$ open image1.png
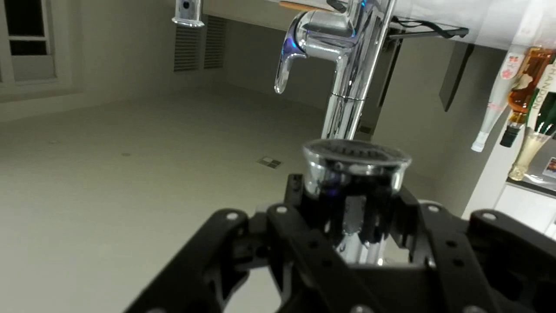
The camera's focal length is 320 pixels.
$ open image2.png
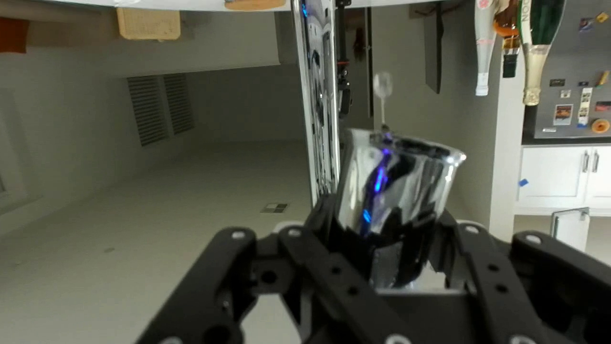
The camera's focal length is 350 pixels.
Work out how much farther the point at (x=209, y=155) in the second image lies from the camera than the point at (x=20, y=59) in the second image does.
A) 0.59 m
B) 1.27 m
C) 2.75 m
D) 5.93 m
C)
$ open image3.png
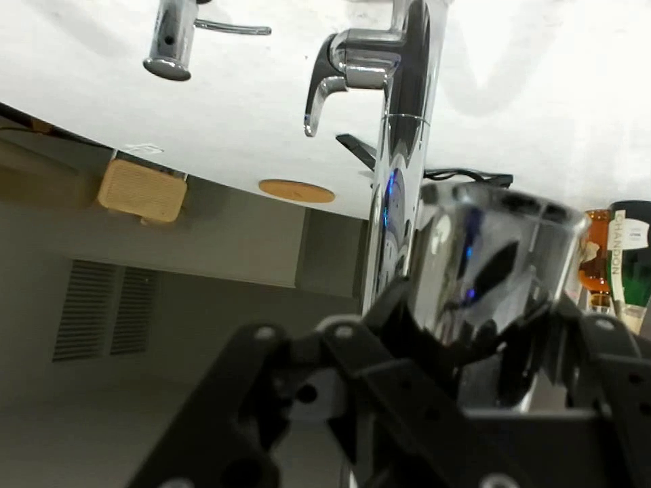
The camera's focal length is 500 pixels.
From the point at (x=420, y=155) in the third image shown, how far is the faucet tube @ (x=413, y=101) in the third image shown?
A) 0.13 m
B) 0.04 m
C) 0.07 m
B)
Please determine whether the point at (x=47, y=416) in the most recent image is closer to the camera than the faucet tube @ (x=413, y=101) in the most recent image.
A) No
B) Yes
A)
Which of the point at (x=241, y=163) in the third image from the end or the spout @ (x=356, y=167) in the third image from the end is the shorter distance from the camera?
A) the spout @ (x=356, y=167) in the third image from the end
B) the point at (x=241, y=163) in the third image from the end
A)
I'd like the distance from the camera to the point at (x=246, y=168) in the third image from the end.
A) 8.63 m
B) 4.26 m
B)
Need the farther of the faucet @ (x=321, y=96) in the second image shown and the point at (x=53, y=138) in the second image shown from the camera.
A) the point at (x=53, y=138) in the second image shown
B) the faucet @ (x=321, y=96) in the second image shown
A)
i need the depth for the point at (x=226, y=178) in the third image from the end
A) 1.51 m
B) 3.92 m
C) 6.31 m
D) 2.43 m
B)
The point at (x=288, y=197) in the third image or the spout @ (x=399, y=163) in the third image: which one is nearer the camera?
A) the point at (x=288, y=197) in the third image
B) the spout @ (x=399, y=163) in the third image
B)
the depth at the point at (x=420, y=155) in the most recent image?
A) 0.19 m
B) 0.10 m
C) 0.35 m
C)
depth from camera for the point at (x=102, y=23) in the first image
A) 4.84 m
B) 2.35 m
A)
